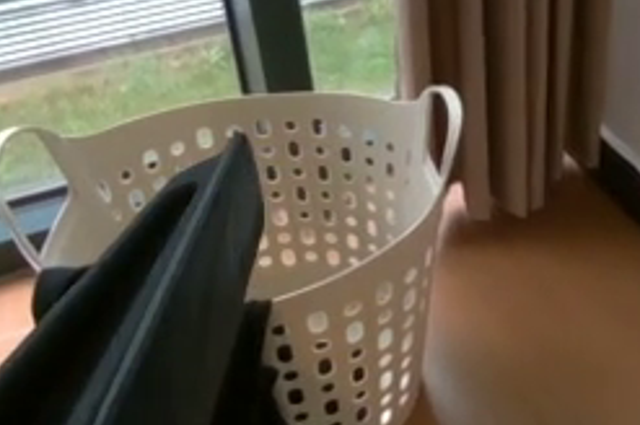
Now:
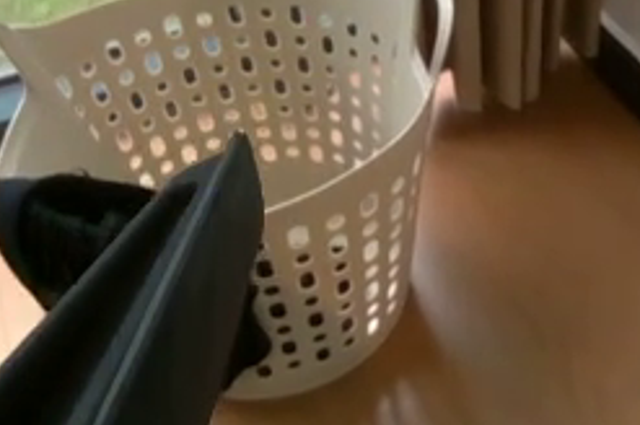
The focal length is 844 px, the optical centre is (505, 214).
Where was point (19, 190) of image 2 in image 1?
[63, 276]
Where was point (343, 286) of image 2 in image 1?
[358, 374]
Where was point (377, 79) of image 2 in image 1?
[391, 184]
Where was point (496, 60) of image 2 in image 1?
[503, 172]
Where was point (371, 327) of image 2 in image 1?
[384, 418]
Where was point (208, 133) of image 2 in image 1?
hidden
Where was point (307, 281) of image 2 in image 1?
[324, 367]
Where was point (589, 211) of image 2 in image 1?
[594, 312]
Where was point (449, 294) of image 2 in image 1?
[458, 392]
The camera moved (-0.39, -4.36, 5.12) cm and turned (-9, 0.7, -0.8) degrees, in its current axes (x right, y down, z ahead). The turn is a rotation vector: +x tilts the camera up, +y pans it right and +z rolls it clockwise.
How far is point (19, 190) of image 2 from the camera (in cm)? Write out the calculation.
Match in image 1: (63, 276)
Lens distortion: small
Corrected for the turn = (63, 276) rotated by (9, -0.7, 0.8) degrees = (49, 137)
Shift in y = 137 - 190 = -53 px
Pixels from centre = 137 - 214 = -77 px
Depth = (focal length * move down - pixels from centre * move ahead) / shift = (844 * (-4.36) - (-77) * 5.12) / (-53) = (-3679.84 - (-394.24)) / (-53) = -3285.6 / (-53) = 62.0 cm
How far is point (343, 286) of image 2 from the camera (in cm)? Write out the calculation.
Match in image 1: (358, 374)
Lens distortion: small
Corrected for the turn = (358, 374) rotated by (9, -0.7, 0.8) degrees = (349, 238)
Shift in y = 238 - 286 = -48 px
Pixels from centre = 238 - 214 = 24 px
Depth = (focal length * move down - pixels from centre * move ahead) / shift = (844 * (-4.36) - 24 * 5.12) / (-48) = (-3679.84 - 122.88) / (-48) = -3802.72 / (-48) = 79.2 cm
